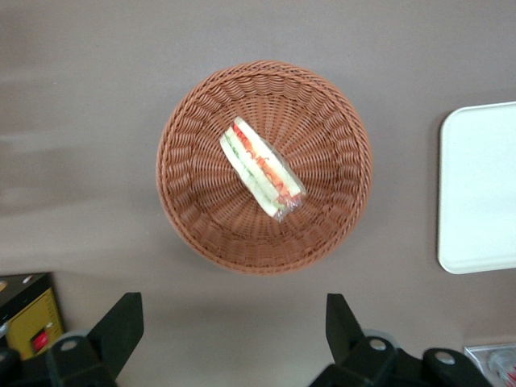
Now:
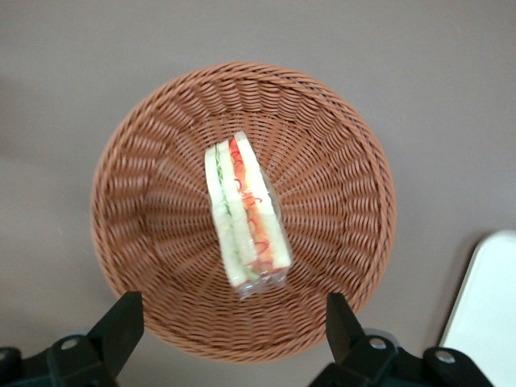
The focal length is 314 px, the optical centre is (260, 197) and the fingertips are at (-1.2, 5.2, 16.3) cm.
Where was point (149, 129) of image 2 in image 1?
[177, 141]
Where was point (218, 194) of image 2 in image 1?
[239, 165]
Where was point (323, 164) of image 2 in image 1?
[304, 115]
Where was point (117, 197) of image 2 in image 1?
[176, 194]
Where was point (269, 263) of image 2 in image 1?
[287, 194]
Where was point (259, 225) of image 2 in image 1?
[272, 174]
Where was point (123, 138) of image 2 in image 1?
[164, 154]
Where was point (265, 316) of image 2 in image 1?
[305, 235]
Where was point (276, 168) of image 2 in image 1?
[271, 131]
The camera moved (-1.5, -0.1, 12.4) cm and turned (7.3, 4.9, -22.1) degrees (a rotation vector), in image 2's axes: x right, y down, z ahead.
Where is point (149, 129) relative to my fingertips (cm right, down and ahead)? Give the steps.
Same point in image 1: (177, 141)
Lens distortion: small
Without the rotation = (177, 141) rotated by (-7.3, -4.9, 22.1) degrees = (170, 148)
Disparity in x = 170 - 149 = 21 px
Pixels from centre = 170 - 260 = -90 px
Depth = (focal length * move right - pixels from centre * move ahead) / disparity = (314 * (-1.5) - (-90) * 12.4) / 21 = (-471 - (-1116)) / 21 = 645 / 21 = 30.7 cm
Right of the camera = (x - centre x) * depth / focal length = (149 - 260) * 30.7 / 314 = -10.9 cm
Down from the camera = (y - centre y) * depth / focal length = (129 - 197) * 30.7 / 314 = -6.6 cm
From the fingertips = (right, down, depth) - fingertips = (-10.9, -6.6, 30.7) - (-1.2, 5.2, 16.3) = (-9.7, -11.8, 14.4) cm
Between the fingers? no
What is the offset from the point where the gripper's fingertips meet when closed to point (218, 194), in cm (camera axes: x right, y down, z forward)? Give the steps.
Same point in image 1: (239, 165)
Lens distortion: small
Without the rotation = (239, 165) rotated by (-7.3, -4.9, 22.1) degrees = (219, 193)
Disparity in x = 219 - 218 = 1 px, too small to triangulate
Depth ~ 27.1 cm
Right of the camera = (x - centre x) * depth / focal length = (218 - 260) * 27.1 / 314 = -3.6 cm
Down from the camera = (y - centre y) * depth / focal length = (194 - 197) * 27.1 / 314 = -0.3 cm
From the fingertips = (right, down, depth) - fingertips = (-3.6, -0.3, 27.1) - (-1.2, 5.2, 16.3) = (-2.4, -5.5, 10.8) cm
Between the fingers? no
